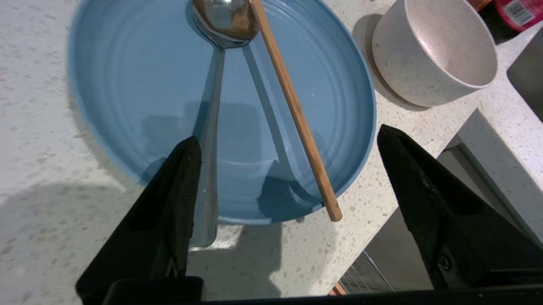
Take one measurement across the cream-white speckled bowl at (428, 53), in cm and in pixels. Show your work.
Physical size ≈ 11.7 cm
Endpoints: (373, 53), (496, 53)
Size in pixels = 496 - 373 = 123 px
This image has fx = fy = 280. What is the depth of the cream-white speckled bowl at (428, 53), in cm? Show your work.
Distance from the camera = focal length · physical size / size in pixels = 280 · 11.7 / 123 = 26.6 cm
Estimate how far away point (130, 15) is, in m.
0.18
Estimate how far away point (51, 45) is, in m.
0.17
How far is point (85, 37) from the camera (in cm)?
15.8
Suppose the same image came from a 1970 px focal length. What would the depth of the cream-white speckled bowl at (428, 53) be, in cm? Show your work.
Distance from the camera = focal length · physical size / size in pixels = 1970 · 11.7 / 123 = 187.4 cm
